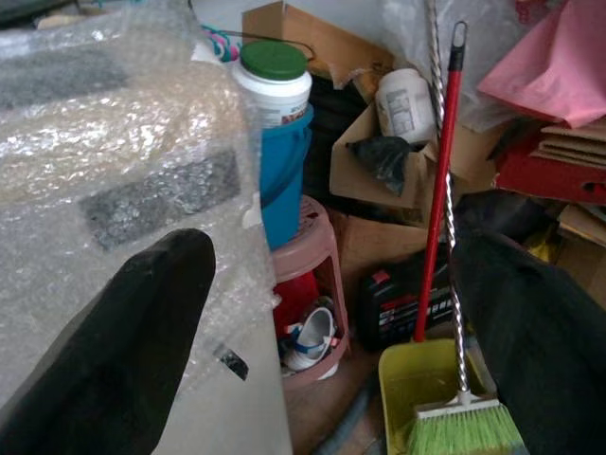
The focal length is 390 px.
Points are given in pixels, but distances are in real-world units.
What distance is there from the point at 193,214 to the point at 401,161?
56.6cm

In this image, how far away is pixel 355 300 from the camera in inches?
39.53

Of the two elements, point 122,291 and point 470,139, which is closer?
point 122,291

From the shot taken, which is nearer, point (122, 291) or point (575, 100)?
point (122, 291)

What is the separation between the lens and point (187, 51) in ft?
1.141

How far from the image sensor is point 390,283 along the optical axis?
90.8cm

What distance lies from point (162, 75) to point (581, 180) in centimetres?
61.8

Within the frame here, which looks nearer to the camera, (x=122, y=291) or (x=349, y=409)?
(x=122, y=291)

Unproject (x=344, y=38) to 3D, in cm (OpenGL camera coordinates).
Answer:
(9.5, 45.1, -91.3)

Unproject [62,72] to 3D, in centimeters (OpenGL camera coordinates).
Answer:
(-18.5, 11.7, -28.9)

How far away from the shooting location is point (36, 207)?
0.887 ft

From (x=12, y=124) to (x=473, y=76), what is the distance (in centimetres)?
79.9

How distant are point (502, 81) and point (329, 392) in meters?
0.781

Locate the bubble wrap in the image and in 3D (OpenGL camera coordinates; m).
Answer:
[123, 152], at (-0.144, 0.058, -0.301)

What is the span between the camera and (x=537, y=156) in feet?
2.148

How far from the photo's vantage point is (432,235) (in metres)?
0.784

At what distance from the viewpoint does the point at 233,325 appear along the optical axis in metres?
0.425

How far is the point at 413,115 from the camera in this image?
0.894 m
